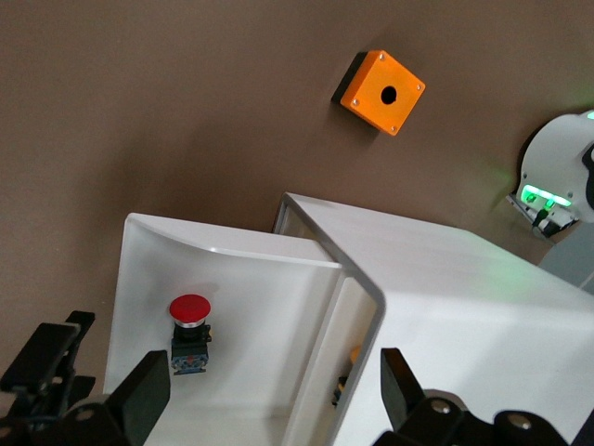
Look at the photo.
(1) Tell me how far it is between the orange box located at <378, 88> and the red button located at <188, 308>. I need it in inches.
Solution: ~13.1 inches
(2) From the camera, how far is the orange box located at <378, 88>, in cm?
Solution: Its depth is about 43.4 centimetres.
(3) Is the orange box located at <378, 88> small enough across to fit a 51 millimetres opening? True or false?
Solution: false
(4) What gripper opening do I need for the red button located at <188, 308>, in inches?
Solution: 1.1 inches, roughly.
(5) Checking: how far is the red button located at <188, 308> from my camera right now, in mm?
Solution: The camera is 360 millimetres from the red button located at <188, 308>.
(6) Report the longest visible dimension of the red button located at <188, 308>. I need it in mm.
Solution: Somewhere around 40 millimetres.
